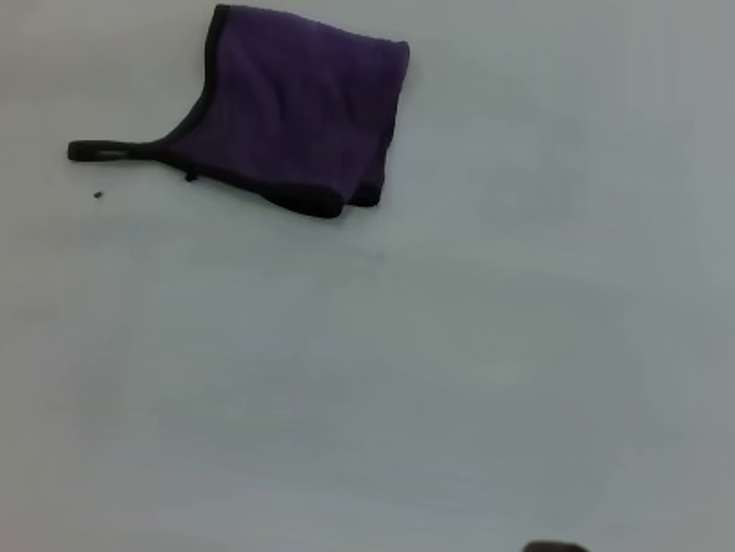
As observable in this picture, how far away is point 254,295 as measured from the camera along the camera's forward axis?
0.542 m

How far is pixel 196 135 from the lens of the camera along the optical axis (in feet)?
1.932

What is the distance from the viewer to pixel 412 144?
596 mm

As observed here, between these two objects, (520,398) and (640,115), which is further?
(640,115)

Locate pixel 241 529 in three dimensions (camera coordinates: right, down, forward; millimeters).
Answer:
(-55, 111, 477)

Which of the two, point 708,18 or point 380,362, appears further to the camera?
point 708,18

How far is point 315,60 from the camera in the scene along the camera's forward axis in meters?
0.616

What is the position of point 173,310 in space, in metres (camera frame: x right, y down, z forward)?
(-0.095, 0.017, 0.537)

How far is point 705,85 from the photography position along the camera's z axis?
62.3 centimetres

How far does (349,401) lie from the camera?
0.512 metres

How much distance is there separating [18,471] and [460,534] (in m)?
0.199

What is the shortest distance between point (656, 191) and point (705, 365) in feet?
0.345

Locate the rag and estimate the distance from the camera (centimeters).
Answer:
(302,108), 59.8 centimeters

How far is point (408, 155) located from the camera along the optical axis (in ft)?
1.943

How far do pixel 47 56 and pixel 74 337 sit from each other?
0.606 feet

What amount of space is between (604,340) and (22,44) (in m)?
0.364

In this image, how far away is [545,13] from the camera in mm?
652

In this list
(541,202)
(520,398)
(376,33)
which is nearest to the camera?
(520,398)
